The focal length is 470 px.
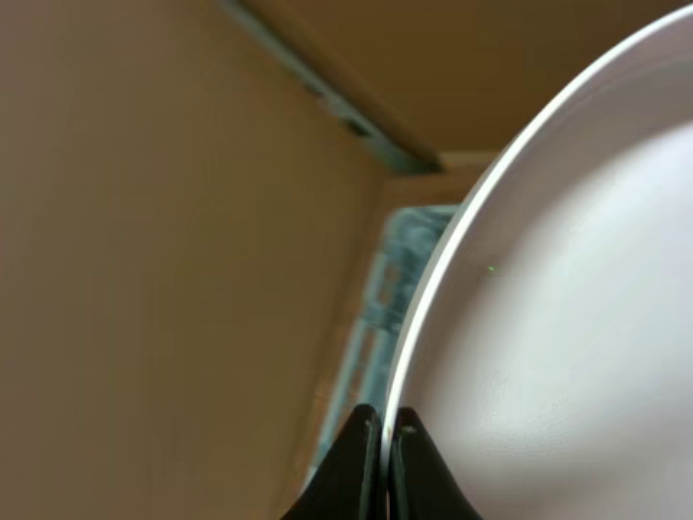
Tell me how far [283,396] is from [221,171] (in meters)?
0.343

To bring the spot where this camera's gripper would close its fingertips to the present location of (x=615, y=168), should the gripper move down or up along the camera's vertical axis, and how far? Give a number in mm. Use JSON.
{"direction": "up", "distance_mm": 58}

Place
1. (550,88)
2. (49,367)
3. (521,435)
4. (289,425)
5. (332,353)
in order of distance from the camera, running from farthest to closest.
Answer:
(332,353) > (289,425) > (550,88) > (49,367) > (521,435)

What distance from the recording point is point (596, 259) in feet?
0.393

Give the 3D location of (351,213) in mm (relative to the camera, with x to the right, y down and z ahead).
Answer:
(11, -82, 826)

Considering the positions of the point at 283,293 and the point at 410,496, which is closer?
the point at 410,496

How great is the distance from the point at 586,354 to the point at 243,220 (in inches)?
23.71

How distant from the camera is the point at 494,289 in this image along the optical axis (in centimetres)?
11.3

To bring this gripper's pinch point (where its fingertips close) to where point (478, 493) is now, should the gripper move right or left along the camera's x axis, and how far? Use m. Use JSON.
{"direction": "right", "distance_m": 0.026}

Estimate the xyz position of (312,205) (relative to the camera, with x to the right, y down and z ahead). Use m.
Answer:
(-0.053, -0.087, 0.769)

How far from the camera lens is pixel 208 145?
2.122ft

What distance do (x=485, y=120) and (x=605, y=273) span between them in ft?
1.938

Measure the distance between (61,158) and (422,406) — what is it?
550mm

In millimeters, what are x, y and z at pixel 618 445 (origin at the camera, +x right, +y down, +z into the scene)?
(76, 52, 124)

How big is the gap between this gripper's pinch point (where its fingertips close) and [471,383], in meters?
0.031

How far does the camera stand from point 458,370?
11.2cm

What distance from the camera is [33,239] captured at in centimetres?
50.9

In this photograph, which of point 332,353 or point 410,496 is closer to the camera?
point 410,496

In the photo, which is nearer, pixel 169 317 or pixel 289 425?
pixel 169 317

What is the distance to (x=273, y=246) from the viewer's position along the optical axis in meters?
0.716

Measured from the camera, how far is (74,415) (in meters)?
0.528

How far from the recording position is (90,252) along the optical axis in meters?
0.544

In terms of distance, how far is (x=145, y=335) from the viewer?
22.91 inches

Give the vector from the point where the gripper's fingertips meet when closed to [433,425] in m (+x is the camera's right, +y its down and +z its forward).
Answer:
(0.014, 0.005, 0.015)

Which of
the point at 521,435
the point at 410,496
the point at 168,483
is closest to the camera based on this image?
the point at 410,496

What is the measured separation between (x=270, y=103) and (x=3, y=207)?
0.370m

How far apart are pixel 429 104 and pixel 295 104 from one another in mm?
217
